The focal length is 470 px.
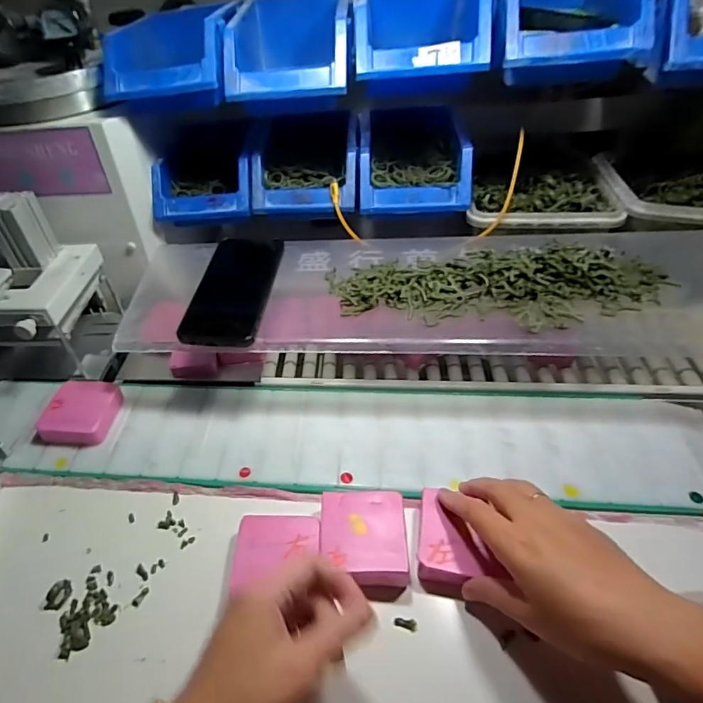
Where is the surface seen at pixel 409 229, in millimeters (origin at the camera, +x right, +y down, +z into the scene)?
(84, -192, 755)

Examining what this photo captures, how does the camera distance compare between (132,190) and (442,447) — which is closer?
(442,447)

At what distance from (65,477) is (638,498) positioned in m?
0.515

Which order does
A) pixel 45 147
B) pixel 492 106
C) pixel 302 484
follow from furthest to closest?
pixel 492 106, pixel 45 147, pixel 302 484

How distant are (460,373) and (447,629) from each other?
257 mm

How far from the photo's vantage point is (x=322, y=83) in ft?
1.506

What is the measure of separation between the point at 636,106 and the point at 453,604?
647mm

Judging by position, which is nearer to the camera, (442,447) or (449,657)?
(449,657)

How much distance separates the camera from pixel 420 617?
0.365 metres

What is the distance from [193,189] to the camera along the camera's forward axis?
1.940 feet

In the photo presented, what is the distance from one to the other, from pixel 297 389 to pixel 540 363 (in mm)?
266

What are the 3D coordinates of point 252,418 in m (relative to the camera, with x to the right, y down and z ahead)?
(-0.105, 0.069, 0.482)

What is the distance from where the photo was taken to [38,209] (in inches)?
19.29

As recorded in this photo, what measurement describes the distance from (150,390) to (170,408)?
0.041 metres

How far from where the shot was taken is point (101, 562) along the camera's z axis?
38.4 cm

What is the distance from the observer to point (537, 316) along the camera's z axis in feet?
1.461

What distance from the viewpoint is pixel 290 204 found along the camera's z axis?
0.543 metres

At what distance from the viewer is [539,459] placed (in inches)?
18.04

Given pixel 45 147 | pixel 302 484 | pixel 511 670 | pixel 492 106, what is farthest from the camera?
pixel 492 106

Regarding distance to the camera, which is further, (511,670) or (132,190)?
(132,190)

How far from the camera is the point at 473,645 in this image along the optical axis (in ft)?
1.164

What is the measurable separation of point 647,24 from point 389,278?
11.77 inches

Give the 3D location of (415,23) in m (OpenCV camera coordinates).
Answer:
(0.069, -0.373, 0.543)
